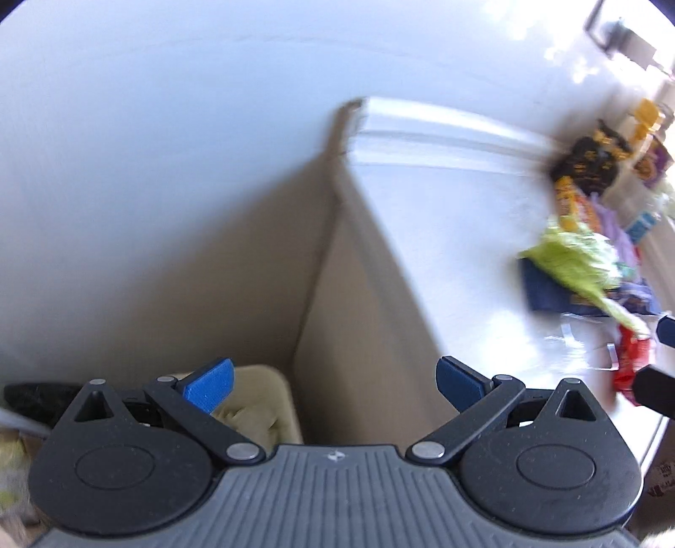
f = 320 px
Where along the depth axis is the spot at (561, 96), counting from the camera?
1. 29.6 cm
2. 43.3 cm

1

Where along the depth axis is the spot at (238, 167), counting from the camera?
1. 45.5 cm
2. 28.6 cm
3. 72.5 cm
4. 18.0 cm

2

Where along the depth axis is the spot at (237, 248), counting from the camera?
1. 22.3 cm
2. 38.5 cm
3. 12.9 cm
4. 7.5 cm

2

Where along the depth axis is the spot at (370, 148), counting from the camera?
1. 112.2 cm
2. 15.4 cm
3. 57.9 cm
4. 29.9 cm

4

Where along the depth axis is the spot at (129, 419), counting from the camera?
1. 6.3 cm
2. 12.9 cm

1

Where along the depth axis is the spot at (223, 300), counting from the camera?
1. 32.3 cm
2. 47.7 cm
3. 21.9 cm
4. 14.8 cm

2

